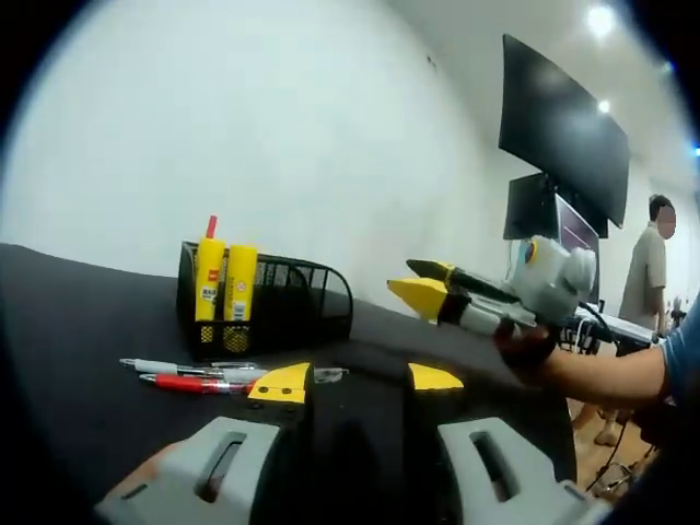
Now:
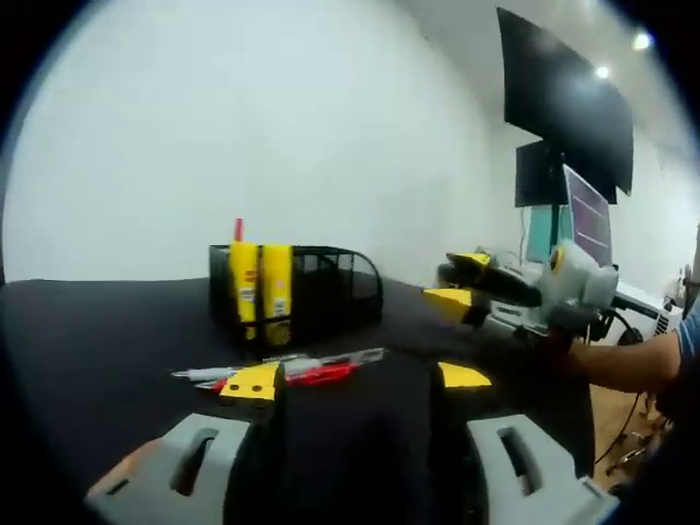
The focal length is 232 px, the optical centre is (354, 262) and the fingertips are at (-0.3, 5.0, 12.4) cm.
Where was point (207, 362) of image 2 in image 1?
[159, 357]
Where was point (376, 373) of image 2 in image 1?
[338, 392]
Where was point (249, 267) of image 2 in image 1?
[214, 266]
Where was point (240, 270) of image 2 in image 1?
[204, 268]
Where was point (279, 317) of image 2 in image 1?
[237, 322]
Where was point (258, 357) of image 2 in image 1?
[208, 360]
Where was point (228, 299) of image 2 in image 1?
[189, 297]
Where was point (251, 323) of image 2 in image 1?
[208, 324]
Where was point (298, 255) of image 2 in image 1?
[270, 263]
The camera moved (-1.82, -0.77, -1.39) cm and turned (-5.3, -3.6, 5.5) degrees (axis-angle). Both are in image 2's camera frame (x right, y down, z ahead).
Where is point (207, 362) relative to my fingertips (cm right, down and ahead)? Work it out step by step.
Same point in image 1: (159, 357)
Lens distortion: too large to triangulate
Estimated depth ≈ 17.0 cm
Right of the camera ≈ -13.7 cm
Down from the camera ≈ 9.4 cm
Offset = (right, down, depth) - fingertips = (-13.7, 9.4, 17.0) - (-0.3, 5.0, 12.4) = (-13.4, 4.4, 4.6) cm
Between the fingers? no
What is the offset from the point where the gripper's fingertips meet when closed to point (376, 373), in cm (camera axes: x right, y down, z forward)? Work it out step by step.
Same point in image 1: (338, 392)
Lens distortion: too large to triangulate
Estimated depth ≈ 20.1 cm
Right of the camera ≈ 2.1 cm
Down from the camera ≈ 10.5 cm
Offset = (right, down, depth) - fingertips = (2.1, 10.5, 20.1) - (-0.3, 5.0, 12.4) = (2.4, 5.5, 7.7) cm
Between the fingers? no
